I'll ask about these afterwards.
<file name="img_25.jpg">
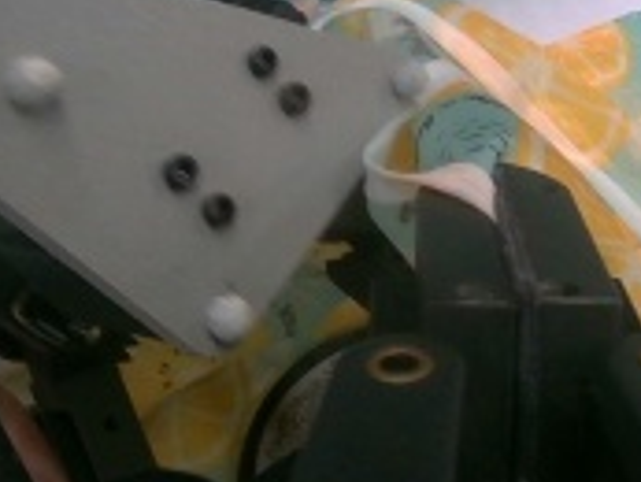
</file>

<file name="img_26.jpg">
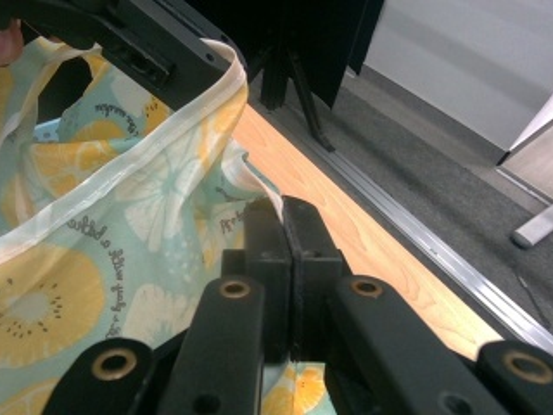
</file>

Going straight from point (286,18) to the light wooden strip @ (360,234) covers 46.7 inches.
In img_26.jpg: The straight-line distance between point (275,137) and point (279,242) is 21.5 inches.
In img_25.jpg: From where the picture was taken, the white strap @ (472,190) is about 4.3 inches away.
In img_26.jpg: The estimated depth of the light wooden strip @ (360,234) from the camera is 20.3 inches.
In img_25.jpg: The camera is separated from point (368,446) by 2.5 inches.
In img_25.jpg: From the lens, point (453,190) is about 4.3 inches away.
